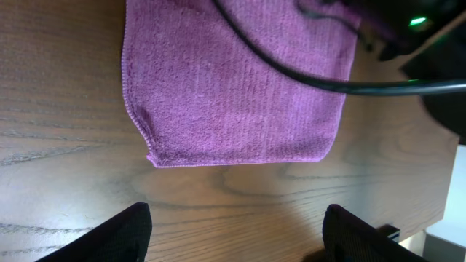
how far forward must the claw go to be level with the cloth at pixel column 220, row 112 16.6 cm
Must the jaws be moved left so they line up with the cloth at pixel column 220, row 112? yes
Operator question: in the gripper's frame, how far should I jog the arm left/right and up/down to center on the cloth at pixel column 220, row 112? left: 1.4 cm, down: 2.1 cm
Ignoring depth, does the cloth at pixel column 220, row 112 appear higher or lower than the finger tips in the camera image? higher
